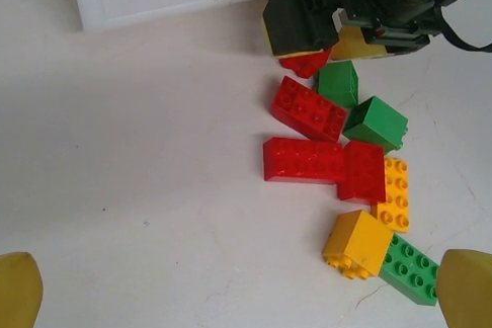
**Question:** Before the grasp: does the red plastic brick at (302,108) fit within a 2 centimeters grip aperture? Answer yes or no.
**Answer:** No.

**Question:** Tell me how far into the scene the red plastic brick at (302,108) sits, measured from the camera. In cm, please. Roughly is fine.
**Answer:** 32 centimeters.

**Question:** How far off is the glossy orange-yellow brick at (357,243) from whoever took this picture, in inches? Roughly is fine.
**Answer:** 11 inches.

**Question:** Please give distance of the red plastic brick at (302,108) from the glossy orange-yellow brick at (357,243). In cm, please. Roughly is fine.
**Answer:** 11 centimeters.

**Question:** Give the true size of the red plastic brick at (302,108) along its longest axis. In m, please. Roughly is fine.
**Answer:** 0.06 meters.

